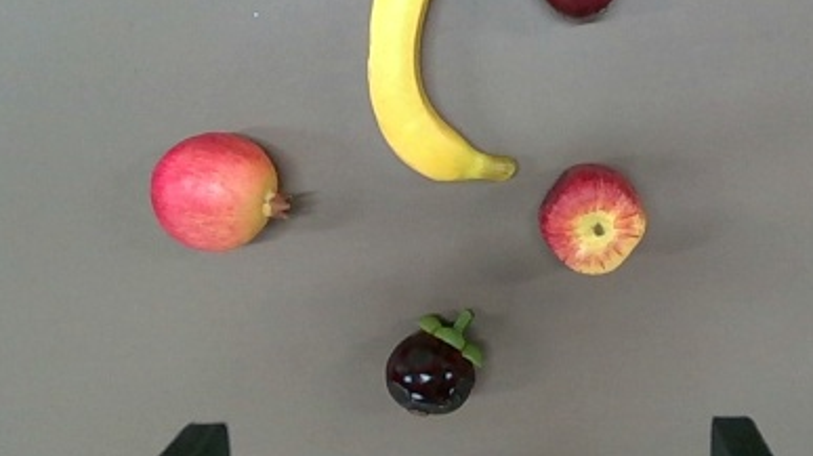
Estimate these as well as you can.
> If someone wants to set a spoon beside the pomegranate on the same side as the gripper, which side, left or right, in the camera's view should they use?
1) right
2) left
1
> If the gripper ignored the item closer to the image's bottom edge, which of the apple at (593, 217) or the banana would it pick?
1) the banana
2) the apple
1
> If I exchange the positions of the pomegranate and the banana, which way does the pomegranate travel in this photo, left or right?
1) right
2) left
1
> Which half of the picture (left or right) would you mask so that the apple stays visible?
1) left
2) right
1
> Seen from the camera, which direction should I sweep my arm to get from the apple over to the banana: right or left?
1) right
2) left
2
